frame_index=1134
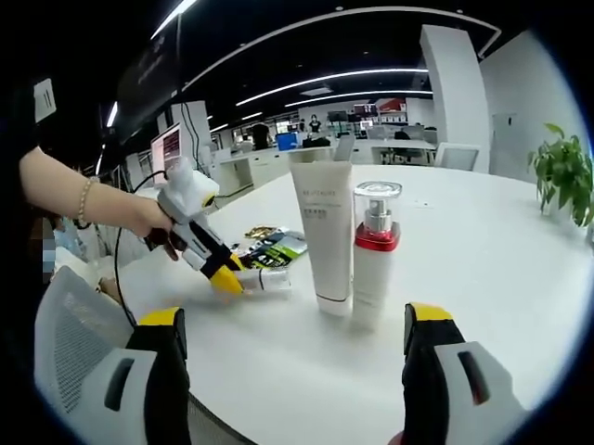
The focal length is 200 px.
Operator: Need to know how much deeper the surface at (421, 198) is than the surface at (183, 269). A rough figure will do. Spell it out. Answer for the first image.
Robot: One hundred seventeen millimetres.
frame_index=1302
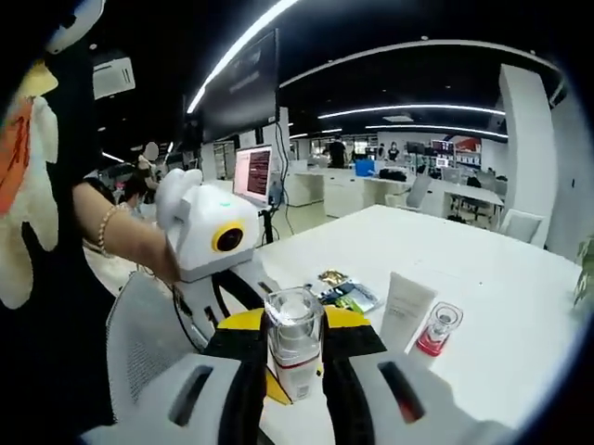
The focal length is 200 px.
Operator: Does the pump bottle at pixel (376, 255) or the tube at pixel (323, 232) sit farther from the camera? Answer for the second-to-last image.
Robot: The tube.
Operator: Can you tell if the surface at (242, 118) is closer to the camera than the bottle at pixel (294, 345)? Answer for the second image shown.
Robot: No.
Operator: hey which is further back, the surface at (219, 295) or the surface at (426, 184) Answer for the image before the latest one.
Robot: The surface at (426, 184).
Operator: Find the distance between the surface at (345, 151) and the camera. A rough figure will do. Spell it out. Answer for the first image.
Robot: Two thousand eighty-four millimetres.
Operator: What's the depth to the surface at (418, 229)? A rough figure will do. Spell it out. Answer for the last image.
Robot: Seven hundred eighty-seven millimetres.
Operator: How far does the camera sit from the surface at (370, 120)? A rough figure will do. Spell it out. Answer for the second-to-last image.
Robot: Four thousand five hundred thirty-seven millimetres.
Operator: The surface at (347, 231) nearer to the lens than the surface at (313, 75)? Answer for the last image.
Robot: Yes.
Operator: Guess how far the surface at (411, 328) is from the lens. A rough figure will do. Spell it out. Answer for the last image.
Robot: One hundred seventy-seven millimetres.
